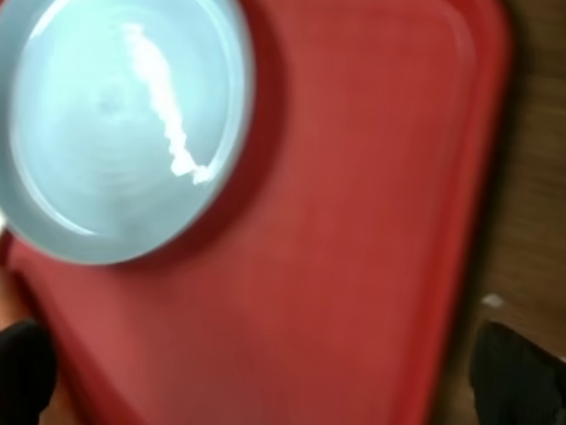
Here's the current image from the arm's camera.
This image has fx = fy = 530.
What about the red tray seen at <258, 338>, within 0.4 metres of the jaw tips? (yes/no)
Yes

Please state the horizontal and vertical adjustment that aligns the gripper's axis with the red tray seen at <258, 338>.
Left: 0.001 metres / down: 0.126 metres

